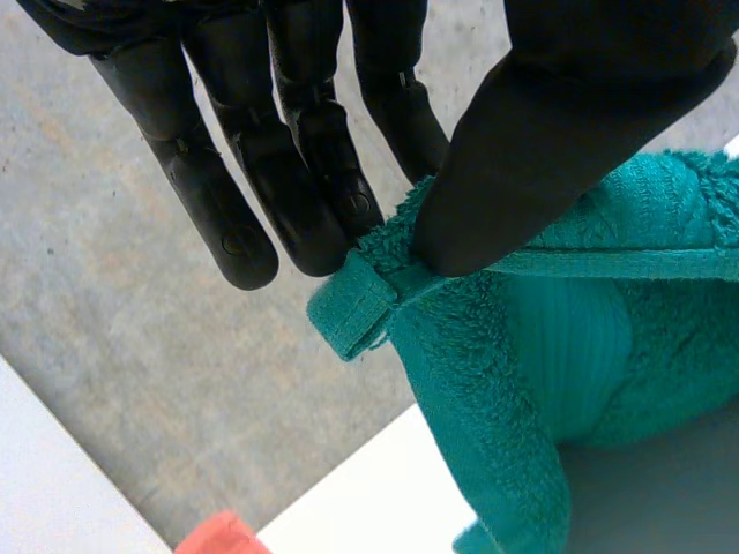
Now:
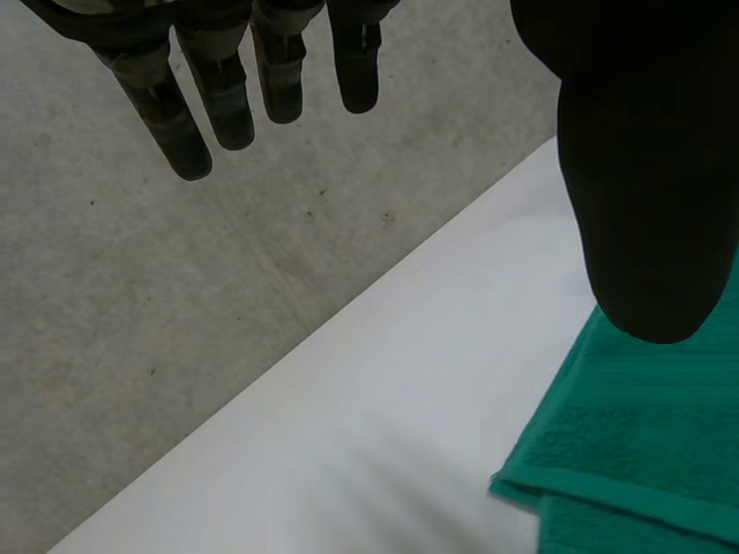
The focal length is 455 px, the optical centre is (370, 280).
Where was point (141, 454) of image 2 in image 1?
[353, 434]
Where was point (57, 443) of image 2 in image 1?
[288, 418]
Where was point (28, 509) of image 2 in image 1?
[269, 471]
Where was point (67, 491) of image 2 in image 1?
[296, 460]
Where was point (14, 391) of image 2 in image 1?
[256, 370]
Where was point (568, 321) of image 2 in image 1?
out of view
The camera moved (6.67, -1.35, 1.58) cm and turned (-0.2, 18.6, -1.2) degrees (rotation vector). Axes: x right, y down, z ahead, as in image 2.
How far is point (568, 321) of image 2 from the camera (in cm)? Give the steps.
Match in image 1: out of view, so can't triangulate
Depth ≈ 36.5 cm
